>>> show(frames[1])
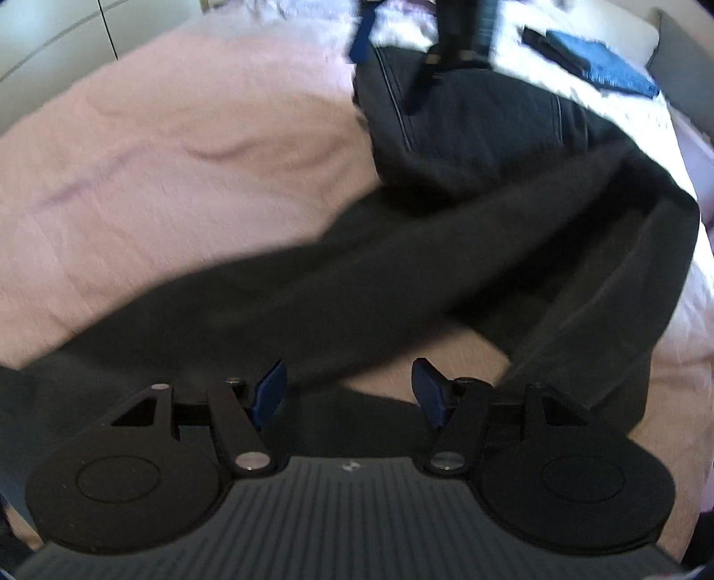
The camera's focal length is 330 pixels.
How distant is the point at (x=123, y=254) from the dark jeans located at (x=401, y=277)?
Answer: 22.3 cm or so.
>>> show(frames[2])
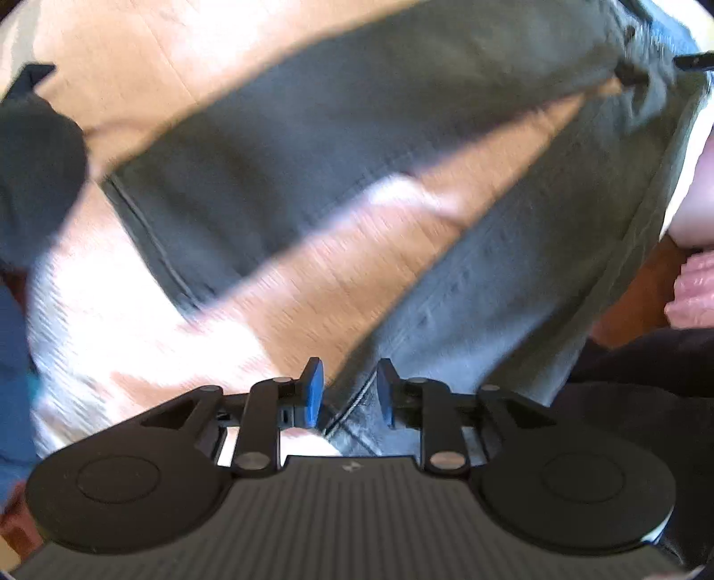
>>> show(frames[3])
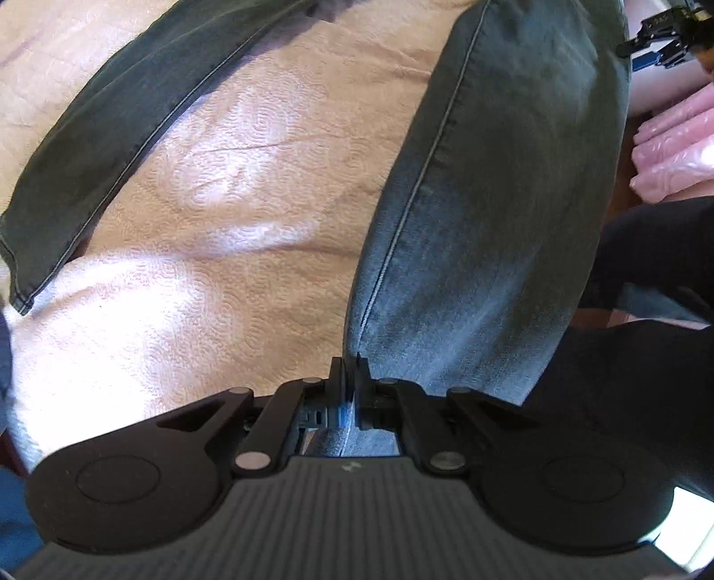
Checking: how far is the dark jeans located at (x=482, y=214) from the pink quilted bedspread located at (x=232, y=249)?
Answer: Best guess: 16.2 cm.
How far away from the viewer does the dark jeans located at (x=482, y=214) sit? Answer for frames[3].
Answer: The dark jeans located at (x=482, y=214) sits about 19.3 cm away.
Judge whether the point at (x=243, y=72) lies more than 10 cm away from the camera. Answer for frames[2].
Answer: Yes.
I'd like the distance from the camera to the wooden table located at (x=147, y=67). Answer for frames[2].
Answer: Roughly 25.8 cm.
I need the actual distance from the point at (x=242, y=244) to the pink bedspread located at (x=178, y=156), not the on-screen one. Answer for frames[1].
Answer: My estimate is 15.7 cm.
